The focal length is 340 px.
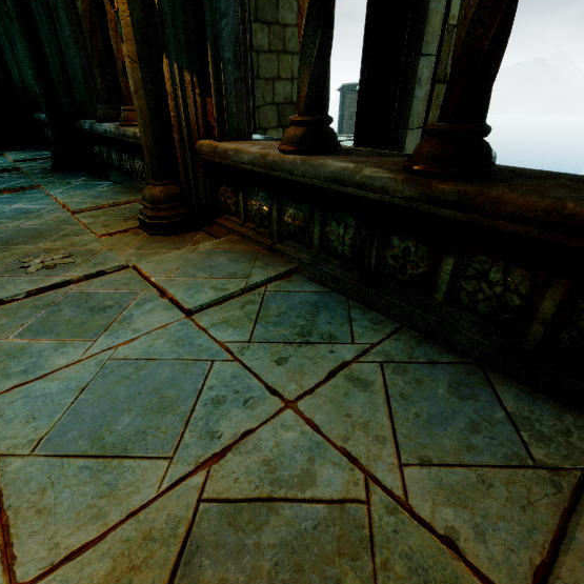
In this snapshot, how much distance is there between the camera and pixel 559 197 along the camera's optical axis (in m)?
1.33

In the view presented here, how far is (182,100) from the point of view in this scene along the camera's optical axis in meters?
2.82

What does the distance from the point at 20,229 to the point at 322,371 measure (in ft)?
11.4

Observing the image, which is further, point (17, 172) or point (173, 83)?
point (17, 172)

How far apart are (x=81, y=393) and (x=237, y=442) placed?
0.78 meters

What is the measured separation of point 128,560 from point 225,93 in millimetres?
2942

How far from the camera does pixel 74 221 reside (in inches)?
139

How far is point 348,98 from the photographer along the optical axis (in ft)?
97.2

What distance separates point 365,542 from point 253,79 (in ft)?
28.2

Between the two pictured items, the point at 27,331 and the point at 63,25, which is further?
the point at 63,25

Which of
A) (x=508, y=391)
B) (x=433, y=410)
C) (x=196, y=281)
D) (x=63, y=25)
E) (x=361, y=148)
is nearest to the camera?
(x=433, y=410)

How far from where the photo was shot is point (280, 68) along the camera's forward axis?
7.99m

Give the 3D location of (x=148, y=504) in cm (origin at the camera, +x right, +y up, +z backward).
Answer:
(-47, -70, -106)

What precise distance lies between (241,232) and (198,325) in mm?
1303

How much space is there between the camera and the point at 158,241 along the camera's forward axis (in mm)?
3130

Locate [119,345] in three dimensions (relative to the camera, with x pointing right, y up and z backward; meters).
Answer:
(-0.93, -0.29, -1.76)

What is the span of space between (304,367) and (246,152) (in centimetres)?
168

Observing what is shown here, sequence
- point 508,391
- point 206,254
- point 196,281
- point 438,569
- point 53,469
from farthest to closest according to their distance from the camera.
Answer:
point 206,254 → point 196,281 → point 508,391 → point 53,469 → point 438,569

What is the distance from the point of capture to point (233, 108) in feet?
9.09

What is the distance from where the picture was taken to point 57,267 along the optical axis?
2478mm

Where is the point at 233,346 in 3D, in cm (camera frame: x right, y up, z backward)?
(-31, -29, -177)

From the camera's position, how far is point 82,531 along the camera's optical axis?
0.98m

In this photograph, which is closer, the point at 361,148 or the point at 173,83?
the point at 361,148
